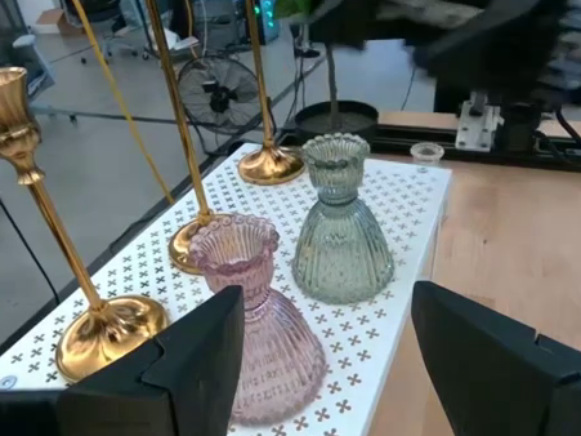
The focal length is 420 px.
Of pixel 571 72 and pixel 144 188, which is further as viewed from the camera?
pixel 144 188

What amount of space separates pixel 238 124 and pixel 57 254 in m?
1.296

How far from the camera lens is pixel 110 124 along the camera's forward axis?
10.735ft

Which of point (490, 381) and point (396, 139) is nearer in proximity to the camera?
point (490, 381)

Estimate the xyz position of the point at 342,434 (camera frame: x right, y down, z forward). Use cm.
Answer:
(2.4, 10.1, 19.3)

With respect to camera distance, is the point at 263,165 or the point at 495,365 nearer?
the point at 495,365

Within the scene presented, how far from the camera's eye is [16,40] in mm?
2989

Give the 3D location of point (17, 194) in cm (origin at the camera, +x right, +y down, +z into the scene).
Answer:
(-166.8, -14.5, 251.1)

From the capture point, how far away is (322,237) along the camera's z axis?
0.823 feet

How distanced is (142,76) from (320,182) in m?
4.417

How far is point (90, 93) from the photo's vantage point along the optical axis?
386.7cm

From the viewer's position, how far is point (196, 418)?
0.069m

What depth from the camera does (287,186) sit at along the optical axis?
1.241ft

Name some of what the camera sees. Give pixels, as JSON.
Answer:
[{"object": "pink ribbed glass vase", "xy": [257, 316]}, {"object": "clear ribbed glass vase", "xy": [342, 234]}]

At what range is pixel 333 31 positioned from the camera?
21.8cm

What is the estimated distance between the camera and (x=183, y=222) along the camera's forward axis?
0.348 m

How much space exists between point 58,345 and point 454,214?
0.465 m

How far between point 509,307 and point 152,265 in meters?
0.341
